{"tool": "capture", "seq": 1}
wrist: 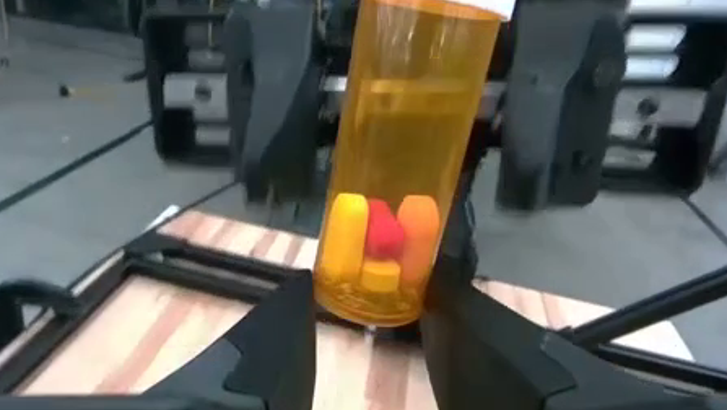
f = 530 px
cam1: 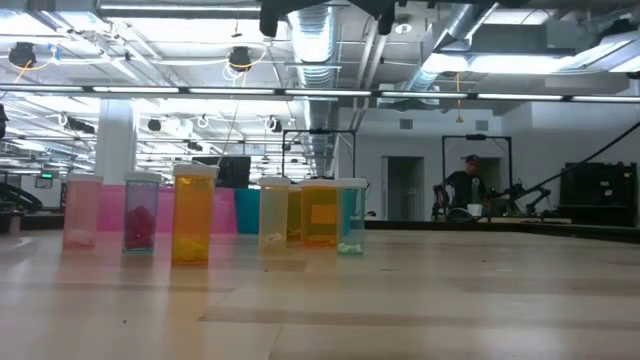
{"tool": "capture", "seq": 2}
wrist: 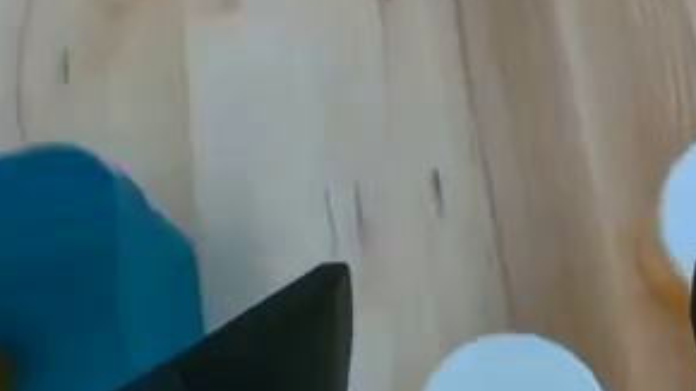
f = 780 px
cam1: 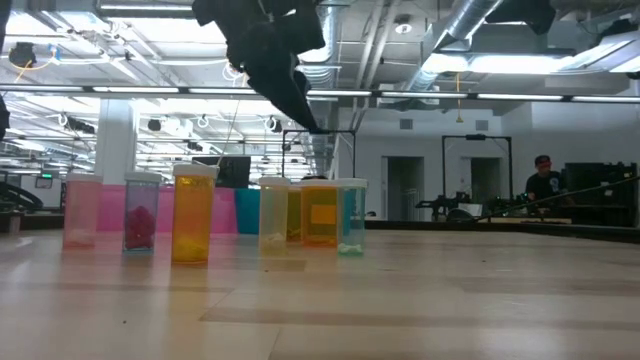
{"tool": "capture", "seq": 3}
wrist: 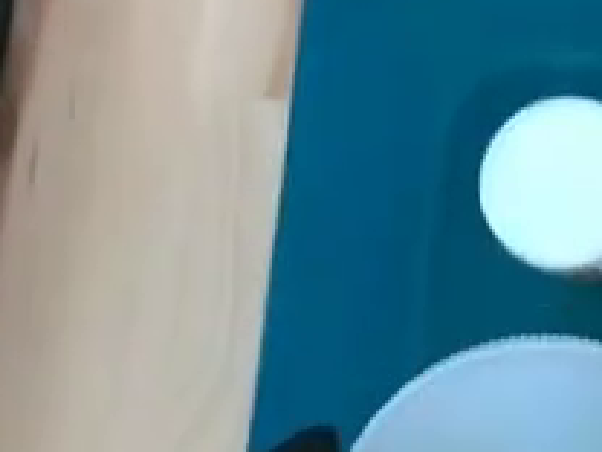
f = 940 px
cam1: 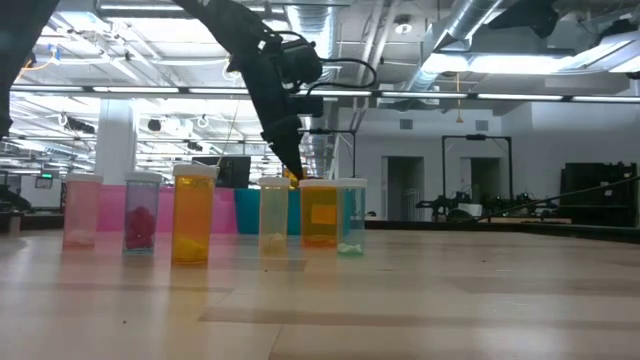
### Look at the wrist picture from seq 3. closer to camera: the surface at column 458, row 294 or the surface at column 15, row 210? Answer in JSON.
{"value": "surface at column 458, row 294"}

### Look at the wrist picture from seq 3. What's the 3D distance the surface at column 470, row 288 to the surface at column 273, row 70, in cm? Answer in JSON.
{"value_cm": 7.3}

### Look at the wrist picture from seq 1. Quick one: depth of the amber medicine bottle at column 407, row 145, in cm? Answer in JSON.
{"value_cm": 9.5}

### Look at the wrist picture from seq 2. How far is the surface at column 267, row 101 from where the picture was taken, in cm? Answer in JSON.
{"value_cm": 27.8}

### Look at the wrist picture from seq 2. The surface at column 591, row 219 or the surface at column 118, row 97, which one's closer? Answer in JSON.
{"value": "surface at column 591, row 219"}

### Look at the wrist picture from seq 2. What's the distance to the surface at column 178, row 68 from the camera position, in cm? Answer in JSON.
{"value_cm": 28.8}

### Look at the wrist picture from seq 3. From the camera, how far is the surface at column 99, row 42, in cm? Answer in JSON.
{"value_cm": 25.2}

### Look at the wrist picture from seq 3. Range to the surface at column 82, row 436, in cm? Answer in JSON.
{"value_cm": 23.7}

